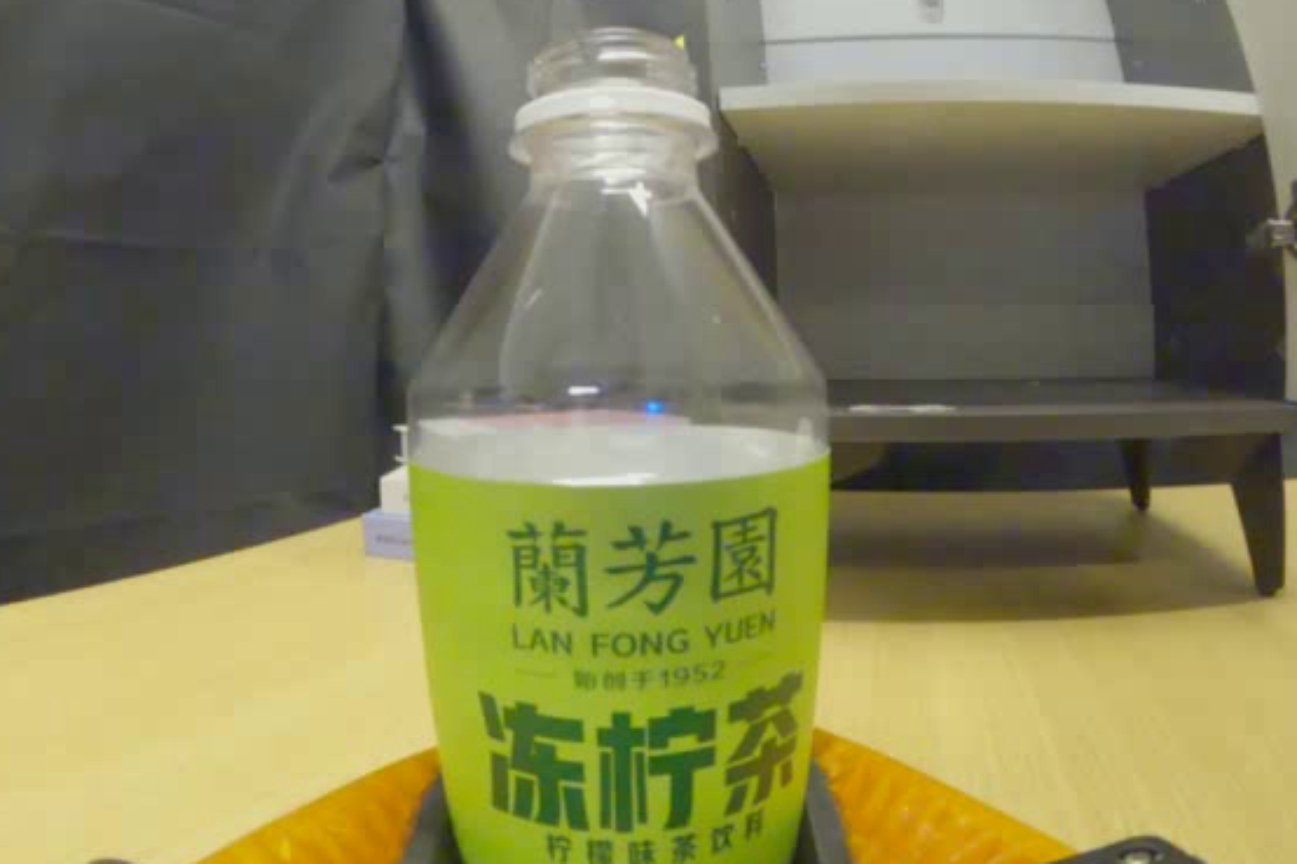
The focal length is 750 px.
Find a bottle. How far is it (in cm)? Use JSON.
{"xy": [614, 392], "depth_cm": 9.0}
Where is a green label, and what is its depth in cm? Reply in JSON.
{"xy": [623, 602], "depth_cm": 8.3}
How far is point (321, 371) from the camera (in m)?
1.04
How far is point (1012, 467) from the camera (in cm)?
73.1
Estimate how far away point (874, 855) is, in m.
0.08
